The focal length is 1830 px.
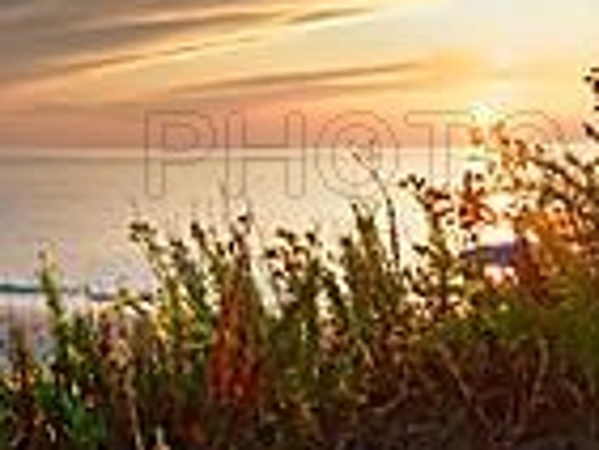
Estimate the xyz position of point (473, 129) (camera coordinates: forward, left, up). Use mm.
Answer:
(3879, -371, 204)

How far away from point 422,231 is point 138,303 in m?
0.63

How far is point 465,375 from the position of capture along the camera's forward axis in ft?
12.7

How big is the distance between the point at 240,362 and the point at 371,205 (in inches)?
19.8

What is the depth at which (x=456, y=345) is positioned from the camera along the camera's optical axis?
3872 mm

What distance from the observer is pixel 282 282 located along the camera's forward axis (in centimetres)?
384

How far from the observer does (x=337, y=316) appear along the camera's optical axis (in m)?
3.88

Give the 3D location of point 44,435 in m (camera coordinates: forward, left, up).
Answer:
(3.64, 0.48, -0.40)

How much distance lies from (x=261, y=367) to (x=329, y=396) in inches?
9.5

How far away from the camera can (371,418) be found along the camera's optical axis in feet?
13.0

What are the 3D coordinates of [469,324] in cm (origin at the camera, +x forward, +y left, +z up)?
(383, -36, -21)

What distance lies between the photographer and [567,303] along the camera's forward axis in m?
3.72

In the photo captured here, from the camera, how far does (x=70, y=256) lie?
50025mm

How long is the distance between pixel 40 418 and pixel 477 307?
3.00ft

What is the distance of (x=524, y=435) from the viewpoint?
12.9 feet

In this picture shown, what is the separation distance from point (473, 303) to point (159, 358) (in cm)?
68

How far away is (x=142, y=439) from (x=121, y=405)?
0.34 feet

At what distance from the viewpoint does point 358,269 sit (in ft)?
12.8
